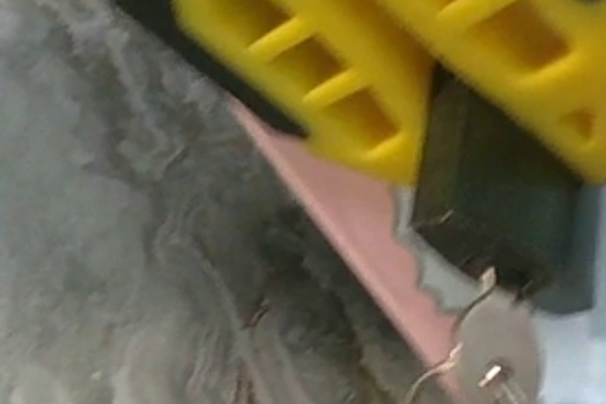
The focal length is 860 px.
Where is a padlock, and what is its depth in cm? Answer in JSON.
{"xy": [499, 200], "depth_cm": 11.0}
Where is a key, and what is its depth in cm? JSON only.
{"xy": [495, 350], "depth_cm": 11.6}
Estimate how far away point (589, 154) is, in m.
0.115
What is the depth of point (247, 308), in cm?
24.4
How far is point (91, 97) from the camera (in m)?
0.275
